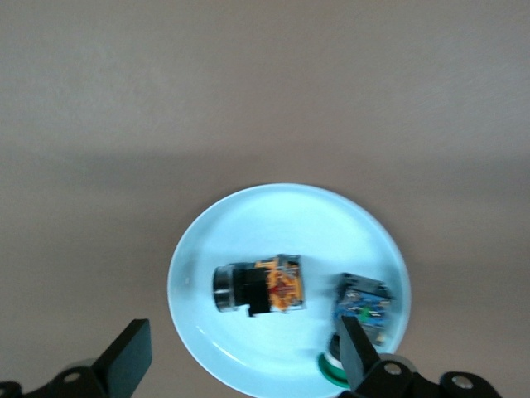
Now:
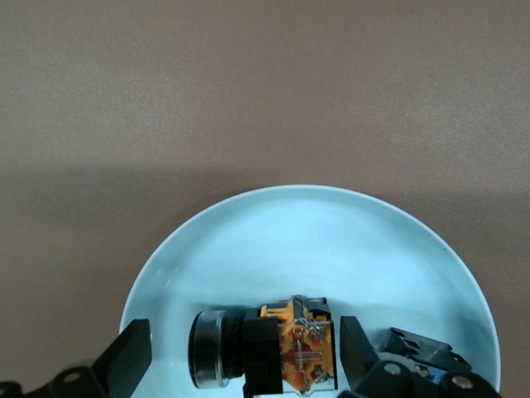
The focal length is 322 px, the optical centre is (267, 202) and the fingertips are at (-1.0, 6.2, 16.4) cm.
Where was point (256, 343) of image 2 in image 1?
[253, 283]
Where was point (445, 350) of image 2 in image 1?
[376, 284]
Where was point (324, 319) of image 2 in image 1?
[296, 266]
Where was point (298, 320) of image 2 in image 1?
[279, 267]
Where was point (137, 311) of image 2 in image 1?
[179, 262]
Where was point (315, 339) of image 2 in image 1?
[291, 279]
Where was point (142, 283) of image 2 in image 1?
[182, 244]
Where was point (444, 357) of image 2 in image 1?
[375, 288]
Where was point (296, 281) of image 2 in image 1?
[279, 244]
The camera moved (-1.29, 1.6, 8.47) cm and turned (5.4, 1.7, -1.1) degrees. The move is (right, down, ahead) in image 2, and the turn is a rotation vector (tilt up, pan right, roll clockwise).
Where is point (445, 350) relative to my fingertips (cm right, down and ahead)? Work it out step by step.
Match in image 1: (376, 284)
Lens distortion: small
Corrected for the turn = (376, 284) rotated by (-5.4, -1.7, 1.1) degrees = (367, 318)
Disparity in x = 367 - 445 = -78 px
Pixels from centre = 367 - 267 = 100 px
Depth = (focal length · move right - pixels from centre · move ahead) / disparity = (322 · (-1.29) - 100 · 8.47) / (-78) = (-415.38 - 847) / (-78) = -1262.38 / (-78) = 16.2 cm
Right of the camera = (x - centre x) · depth / focal length = (445 - 267) · 16.2 / 322 = 9.0 cm
Down from the camera = (y - centre y) · depth / focal length = (350 - 202) · 16.2 / 322 = 7.4 cm
From the fingertips = (right, down, depth) - fingertips = (9.0, 7.4, 16.2) - (-1.0, 6.2, 16.4) = (10.0, 1.2, -0.2) cm
Between the fingers? no
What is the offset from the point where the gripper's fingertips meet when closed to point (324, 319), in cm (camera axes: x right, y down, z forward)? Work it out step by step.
Match in image 1: (296, 266)
Lens distortion: small
Corrected for the turn = (296, 266) rotated by (-5.4, -1.7, 1.1) degrees = (285, 299)
Disparity in x = 285 - 324 = -39 px
Pixels from centre = 285 - 267 = 18 px
Depth = (focal length · move right - pixels from centre · move ahead) / disparity = (322 · (-1.29) - 18 · 8.47) / (-39) = (-415.38 - 152.46) / (-39) = -567.84 / (-39) = 14.6 cm
Right of the camera = (x - centre x) · depth / focal length = (324 - 267) · 14.6 / 322 = 2.6 cm
Down from the camera = (y - centre y) · depth / focal length = (319 - 202) · 14.6 / 322 = 5.3 cm
From the fingertips = (right, down, depth) - fingertips = (2.6, 5.3, 14.6) - (-1.0, 6.2, 16.4) = (3.6, -0.9, -1.8) cm
Between the fingers? maybe
